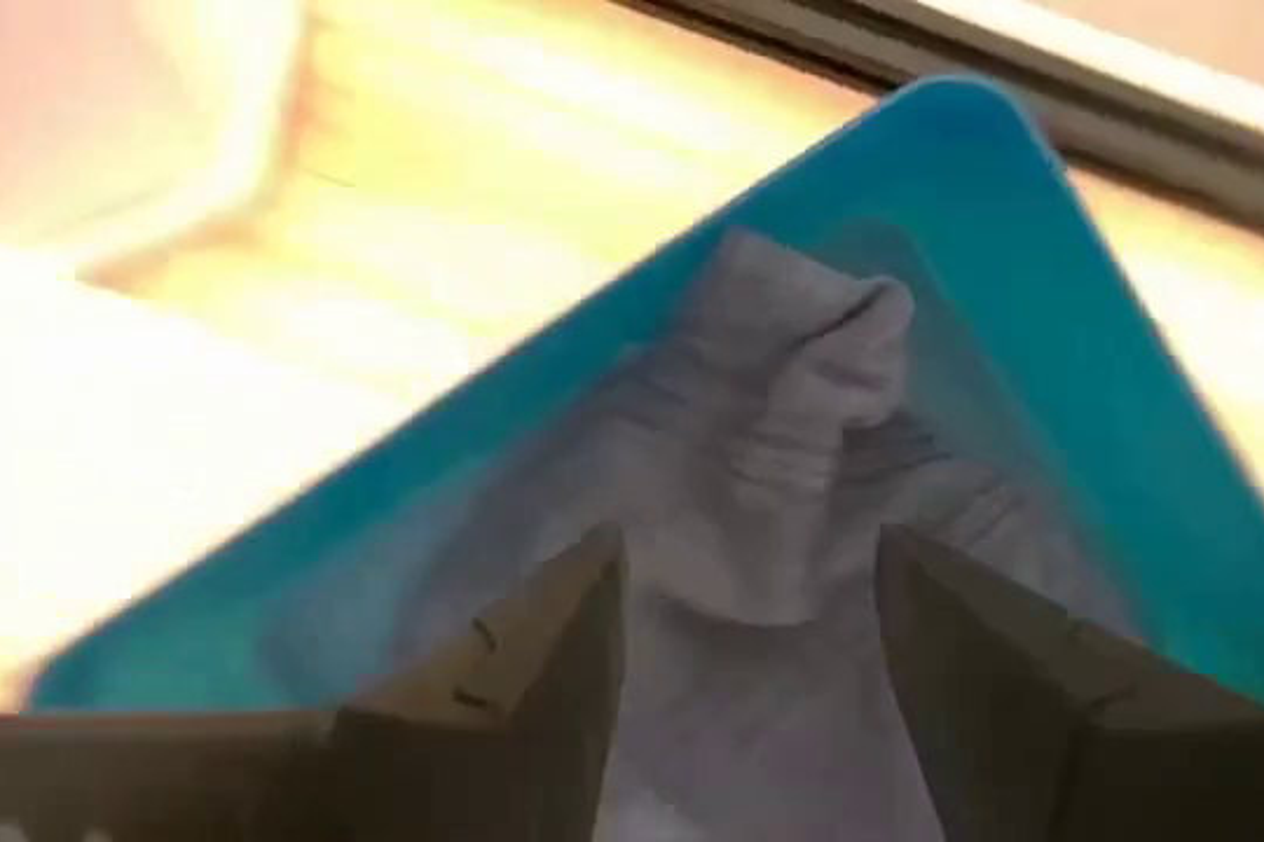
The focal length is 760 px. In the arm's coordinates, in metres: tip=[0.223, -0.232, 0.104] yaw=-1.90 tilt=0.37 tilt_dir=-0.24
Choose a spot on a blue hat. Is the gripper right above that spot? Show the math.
Blue hat: at (761, 539)
Where the gripper would land: (736, 493)
Gap right in the image: about 0.007 m
Gap up in the image: about -0.014 m
Image right, in the arm's axes = (cos(yaw), sin(yaw)) = (cos(-1.90), sin(-1.90)) = (-0.323, -0.946)
Image up, in the arm's axes = (-sin(yaw), cos(yaw)) = (0.946, -0.323)
Move = gap right * image right + gap up * image up = 0.007 * (-0.323, -0.946) + (-0.014) * (0.946, -0.323) = (-0.016, -0.002) m
Goal = tip + move = (0.223, -0.232) + (-0.016, -0.002) = (0.207, -0.234) m
Distance to move = sqrt((-0.016)^2 + (-0.002)^2) = 0.016 m
Lined up (within 0.02 m)? 0.016 < 0.02, so yes
